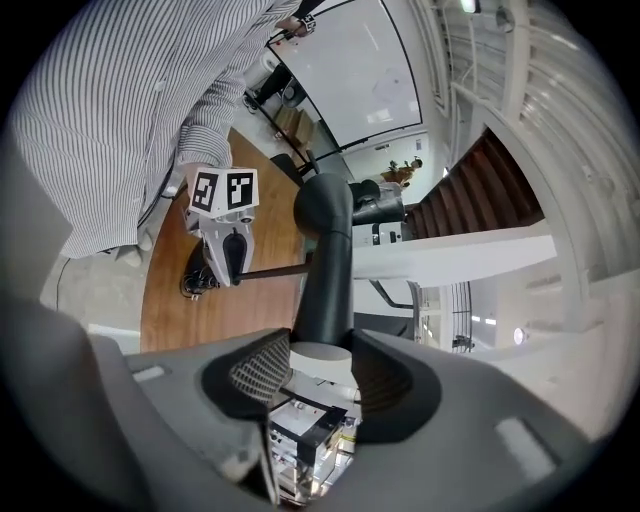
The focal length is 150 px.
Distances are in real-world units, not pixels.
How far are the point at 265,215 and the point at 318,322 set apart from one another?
643 millimetres

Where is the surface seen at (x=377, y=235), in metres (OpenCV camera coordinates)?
(0.769, -0.268, 1.971)

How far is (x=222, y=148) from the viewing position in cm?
20.1

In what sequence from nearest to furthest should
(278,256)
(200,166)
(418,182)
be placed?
(200,166)
(278,256)
(418,182)

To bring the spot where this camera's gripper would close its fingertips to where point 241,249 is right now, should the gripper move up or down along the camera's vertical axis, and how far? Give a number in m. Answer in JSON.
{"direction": "up", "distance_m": 0.063}

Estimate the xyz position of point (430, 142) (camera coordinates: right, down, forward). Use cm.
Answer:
(250.0, -257.6, 250.9)

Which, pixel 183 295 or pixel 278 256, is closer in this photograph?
pixel 183 295

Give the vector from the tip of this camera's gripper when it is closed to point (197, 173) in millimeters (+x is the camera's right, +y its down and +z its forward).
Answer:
(-169, -170, 58)

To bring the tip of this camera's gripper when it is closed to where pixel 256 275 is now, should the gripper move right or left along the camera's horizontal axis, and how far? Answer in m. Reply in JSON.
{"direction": "left", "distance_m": 0.087}

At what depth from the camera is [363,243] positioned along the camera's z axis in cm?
203.2

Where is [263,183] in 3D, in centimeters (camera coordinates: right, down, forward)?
(-26.8, -33.5, 64.2)

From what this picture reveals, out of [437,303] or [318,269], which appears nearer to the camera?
[318,269]

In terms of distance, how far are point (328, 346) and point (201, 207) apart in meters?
0.222

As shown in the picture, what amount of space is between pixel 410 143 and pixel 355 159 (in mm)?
1406

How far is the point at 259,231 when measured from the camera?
24.12 inches

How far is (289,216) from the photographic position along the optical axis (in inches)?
30.93

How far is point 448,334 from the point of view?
3600mm

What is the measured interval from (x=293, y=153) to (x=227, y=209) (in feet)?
7.623

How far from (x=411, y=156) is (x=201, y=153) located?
438.3cm

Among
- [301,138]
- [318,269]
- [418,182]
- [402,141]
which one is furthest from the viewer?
[418,182]

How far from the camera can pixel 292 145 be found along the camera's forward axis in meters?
1.597

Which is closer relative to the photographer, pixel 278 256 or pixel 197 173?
pixel 197 173

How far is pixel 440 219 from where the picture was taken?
83.64 inches

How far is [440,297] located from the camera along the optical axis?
410.2 centimetres

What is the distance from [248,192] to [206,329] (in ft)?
1.454

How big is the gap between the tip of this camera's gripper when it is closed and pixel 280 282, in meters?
0.606

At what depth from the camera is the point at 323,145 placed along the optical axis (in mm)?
2845
